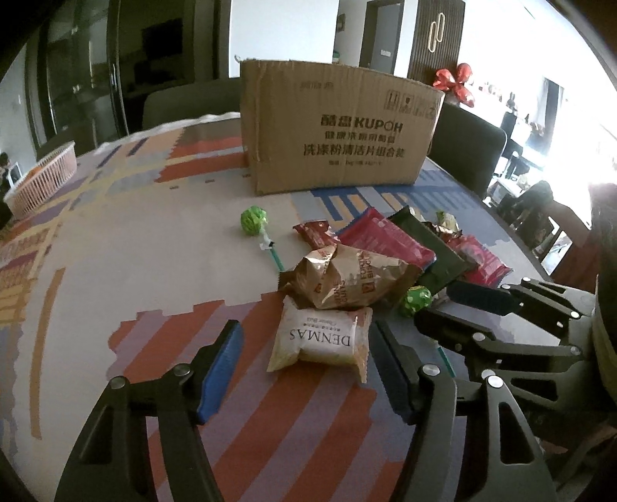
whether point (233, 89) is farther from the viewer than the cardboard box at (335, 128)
yes
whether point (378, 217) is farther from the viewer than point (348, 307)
yes
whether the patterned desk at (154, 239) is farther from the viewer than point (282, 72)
yes
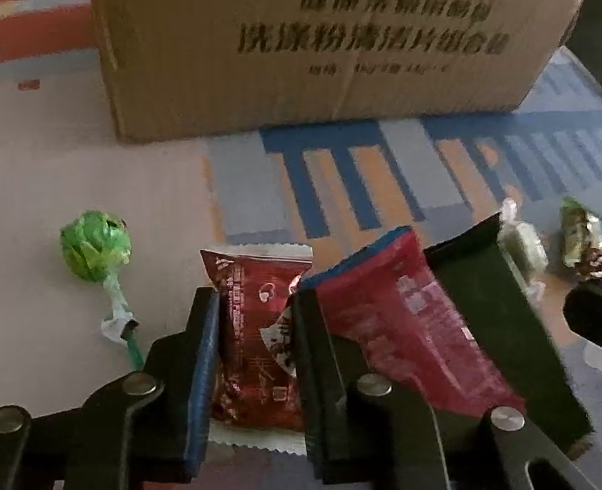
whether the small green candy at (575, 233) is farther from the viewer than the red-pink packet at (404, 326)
yes
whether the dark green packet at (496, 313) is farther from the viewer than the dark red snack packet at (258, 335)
yes
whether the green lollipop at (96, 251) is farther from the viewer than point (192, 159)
no
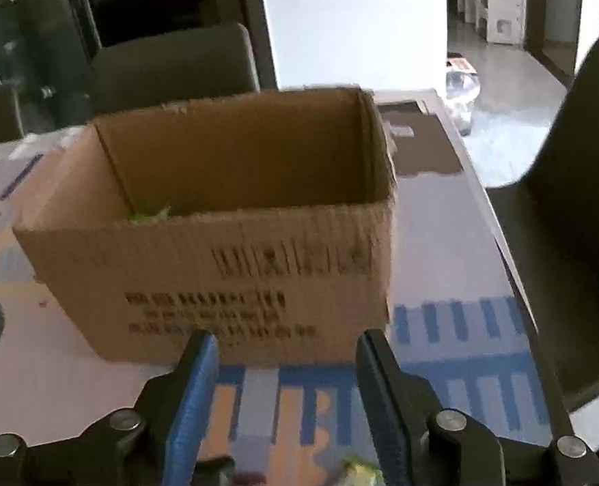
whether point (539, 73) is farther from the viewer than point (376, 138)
yes
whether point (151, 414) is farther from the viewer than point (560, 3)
no
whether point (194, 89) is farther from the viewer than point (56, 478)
yes
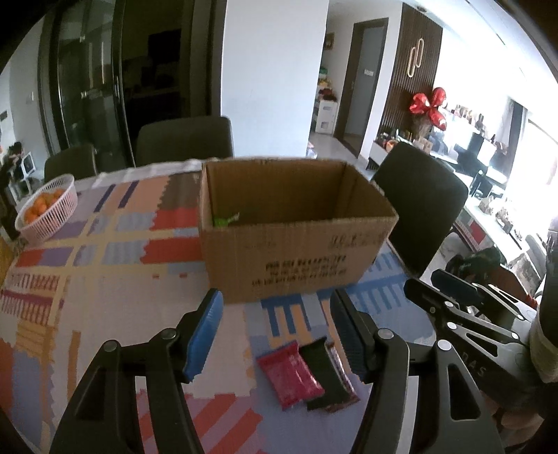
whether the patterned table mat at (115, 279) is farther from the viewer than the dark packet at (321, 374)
yes
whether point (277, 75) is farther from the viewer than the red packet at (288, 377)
yes
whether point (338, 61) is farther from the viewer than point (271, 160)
yes
